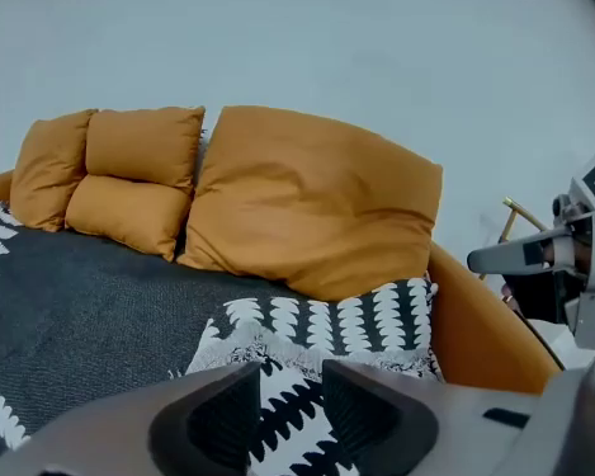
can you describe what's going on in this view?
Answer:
a robot's gripper is in the foreground, facing a sofa with mustard-orange cushions and a dark seat. some black and white patterned fabric lies on the seat near the gripper, and part of another robot arm or similar device shows on the right. behind it all is a plain pale wall.
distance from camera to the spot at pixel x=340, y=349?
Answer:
0.25 meters.
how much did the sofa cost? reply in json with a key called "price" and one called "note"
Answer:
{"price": null, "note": "can't tell the price from a photo"}
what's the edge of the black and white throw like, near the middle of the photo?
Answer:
white and fringed
